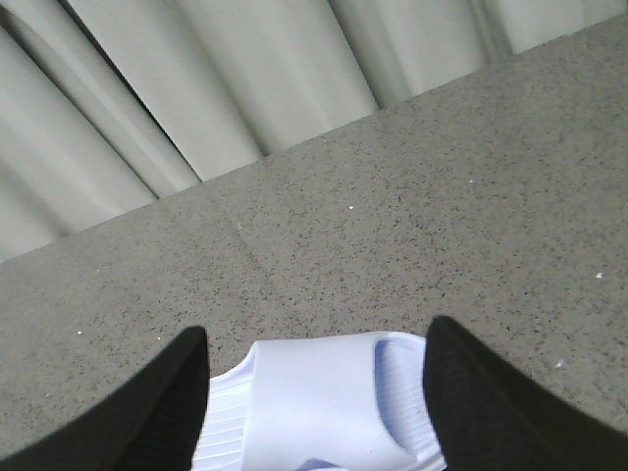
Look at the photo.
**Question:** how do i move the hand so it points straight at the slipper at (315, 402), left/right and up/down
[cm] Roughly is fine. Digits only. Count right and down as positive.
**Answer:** (0, 12)

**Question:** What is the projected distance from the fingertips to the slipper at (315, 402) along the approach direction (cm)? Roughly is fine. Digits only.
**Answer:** 12

